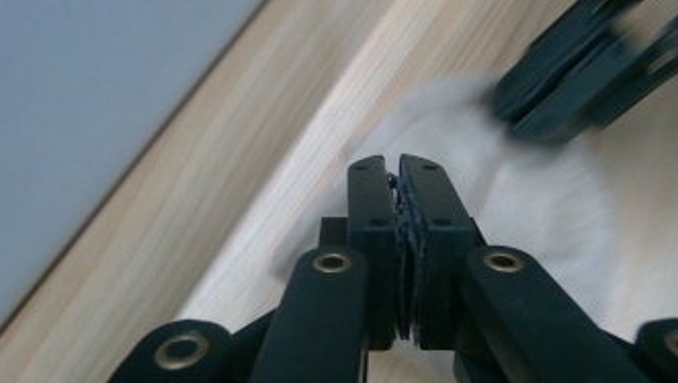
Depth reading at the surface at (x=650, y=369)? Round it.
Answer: Roughly 6 centimetres from the viewpoint.
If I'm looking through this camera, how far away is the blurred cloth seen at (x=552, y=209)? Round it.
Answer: The camera is 13 centimetres from the blurred cloth seen at (x=552, y=209).
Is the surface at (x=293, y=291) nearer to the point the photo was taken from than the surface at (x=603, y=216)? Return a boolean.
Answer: True
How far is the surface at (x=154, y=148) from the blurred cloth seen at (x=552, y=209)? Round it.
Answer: 13 centimetres
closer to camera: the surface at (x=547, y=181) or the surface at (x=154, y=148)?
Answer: The surface at (x=547, y=181) is in front.
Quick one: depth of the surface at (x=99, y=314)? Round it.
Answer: About 14 centimetres.
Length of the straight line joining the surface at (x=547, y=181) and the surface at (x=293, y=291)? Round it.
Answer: Roughly 10 centimetres in a straight line.
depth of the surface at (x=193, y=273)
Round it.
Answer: About 14 centimetres from the camera.
